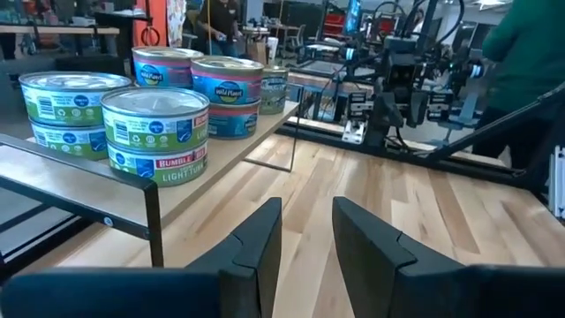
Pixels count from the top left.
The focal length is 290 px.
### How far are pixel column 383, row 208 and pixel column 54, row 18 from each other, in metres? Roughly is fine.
roughly 3.90 m

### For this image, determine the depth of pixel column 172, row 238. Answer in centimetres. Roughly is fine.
roughly 38 cm

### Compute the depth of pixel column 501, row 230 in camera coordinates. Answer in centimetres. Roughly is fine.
roughly 48 cm

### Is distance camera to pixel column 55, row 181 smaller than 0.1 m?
no

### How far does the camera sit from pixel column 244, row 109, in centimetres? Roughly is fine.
roughly 33 cm

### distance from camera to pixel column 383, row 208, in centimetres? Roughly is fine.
roughly 50 cm

